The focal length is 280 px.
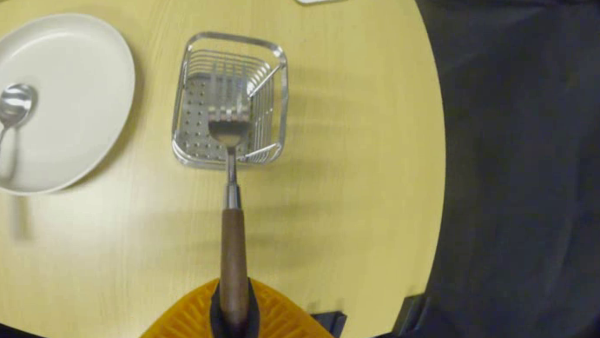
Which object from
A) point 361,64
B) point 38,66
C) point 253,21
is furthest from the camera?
point 361,64

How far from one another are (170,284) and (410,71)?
48.6 centimetres

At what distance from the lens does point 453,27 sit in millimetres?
526

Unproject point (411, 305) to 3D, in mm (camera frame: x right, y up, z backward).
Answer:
(193, -244, -387)

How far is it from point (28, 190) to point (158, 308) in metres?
0.19

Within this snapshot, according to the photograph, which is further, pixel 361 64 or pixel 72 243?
pixel 361 64

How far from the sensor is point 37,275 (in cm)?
17.4

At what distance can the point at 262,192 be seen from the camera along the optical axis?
29.6 cm

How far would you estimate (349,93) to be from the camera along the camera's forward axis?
0.36 m

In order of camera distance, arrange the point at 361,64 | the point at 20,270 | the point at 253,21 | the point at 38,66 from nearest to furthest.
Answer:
the point at 20,270, the point at 38,66, the point at 253,21, the point at 361,64

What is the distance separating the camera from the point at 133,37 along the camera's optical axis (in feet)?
0.80

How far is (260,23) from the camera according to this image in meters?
0.32

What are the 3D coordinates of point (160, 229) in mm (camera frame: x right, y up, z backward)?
(-132, -68, -243)

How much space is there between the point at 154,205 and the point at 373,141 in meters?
0.28

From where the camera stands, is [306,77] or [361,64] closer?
[306,77]

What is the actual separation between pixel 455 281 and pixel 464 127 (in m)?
0.33

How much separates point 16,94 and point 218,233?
0.28m

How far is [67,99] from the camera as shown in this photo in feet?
0.67

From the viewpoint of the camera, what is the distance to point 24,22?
6.76 inches

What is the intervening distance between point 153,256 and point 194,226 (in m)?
0.06

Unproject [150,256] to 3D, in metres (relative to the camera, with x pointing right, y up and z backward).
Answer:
(-0.141, -0.099, -0.236)

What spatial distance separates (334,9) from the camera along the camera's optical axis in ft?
1.23
